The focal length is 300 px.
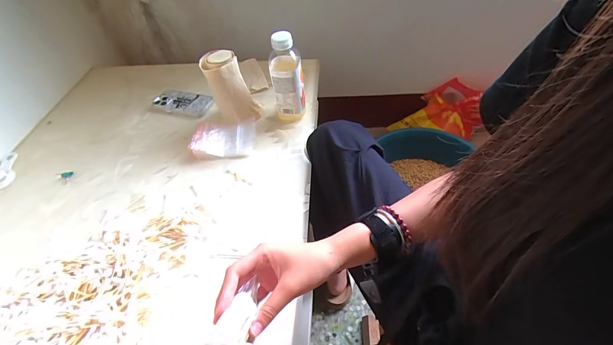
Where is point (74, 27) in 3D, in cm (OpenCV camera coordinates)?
(-68.5, -42.8, 88.2)

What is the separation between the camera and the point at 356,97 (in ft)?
3.372

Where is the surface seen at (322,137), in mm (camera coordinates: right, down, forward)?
(29, -65, 549)

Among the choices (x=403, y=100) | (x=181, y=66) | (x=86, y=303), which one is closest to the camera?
(x=86, y=303)

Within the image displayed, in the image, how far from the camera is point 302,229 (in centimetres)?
50.0

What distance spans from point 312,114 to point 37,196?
57.1cm

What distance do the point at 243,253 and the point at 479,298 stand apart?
0.352m

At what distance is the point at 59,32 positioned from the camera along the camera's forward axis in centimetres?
87.0

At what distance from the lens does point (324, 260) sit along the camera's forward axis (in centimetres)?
30.6

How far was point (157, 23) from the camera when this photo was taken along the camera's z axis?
90.1 cm

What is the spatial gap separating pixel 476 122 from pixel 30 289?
116.0cm

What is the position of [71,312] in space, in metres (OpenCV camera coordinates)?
(-0.317, 0.188, 0.404)

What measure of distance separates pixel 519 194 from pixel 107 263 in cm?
51.2

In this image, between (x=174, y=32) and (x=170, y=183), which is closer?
(x=170, y=183)

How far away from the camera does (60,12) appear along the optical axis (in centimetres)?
85.2

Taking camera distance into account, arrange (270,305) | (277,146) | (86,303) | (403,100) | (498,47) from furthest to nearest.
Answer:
(403,100)
(498,47)
(277,146)
(86,303)
(270,305)

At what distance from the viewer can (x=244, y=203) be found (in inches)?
21.26

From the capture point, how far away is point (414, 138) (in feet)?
3.035

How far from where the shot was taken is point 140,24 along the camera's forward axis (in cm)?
90.2

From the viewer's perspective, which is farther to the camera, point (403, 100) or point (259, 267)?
point (403, 100)

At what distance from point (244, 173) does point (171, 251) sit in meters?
0.184

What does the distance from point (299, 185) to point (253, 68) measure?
361mm

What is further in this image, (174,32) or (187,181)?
(174,32)
